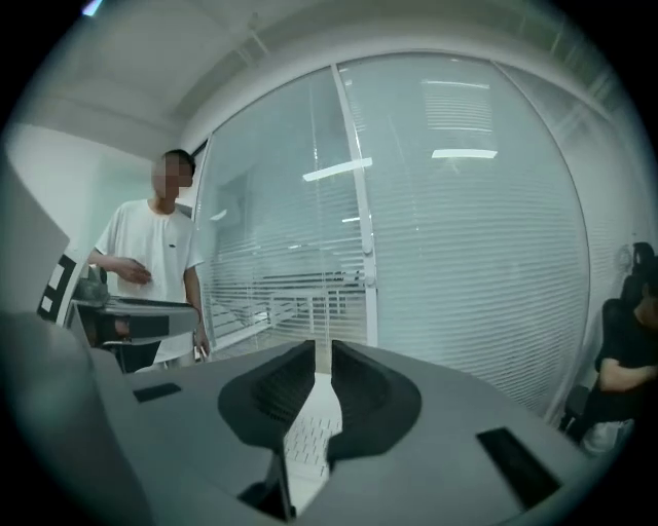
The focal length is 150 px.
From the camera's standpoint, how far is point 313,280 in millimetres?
509

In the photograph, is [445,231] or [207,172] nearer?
[445,231]

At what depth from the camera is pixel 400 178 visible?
410mm

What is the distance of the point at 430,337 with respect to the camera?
379 millimetres

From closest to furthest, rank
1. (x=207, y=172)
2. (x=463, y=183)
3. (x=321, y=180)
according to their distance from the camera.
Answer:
(x=463, y=183) → (x=321, y=180) → (x=207, y=172)

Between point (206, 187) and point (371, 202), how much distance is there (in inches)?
37.72

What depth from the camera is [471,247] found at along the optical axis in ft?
1.111

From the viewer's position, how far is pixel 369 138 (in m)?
0.439

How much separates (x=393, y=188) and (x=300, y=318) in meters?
0.521

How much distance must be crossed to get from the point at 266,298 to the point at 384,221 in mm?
497

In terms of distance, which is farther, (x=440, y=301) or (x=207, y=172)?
(x=207, y=172)

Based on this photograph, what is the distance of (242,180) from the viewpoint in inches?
24.81

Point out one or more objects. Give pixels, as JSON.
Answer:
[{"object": "keyboard", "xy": [308, 437]}]

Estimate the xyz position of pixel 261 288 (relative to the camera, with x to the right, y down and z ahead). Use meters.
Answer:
(-0.266, 0.105, 0.576)

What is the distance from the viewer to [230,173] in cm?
66.3

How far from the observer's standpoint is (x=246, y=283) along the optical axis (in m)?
0.603

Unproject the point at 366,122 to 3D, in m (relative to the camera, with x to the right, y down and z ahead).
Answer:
(0.133, -0.499, 0.441)

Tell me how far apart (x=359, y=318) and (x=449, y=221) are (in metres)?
0.389
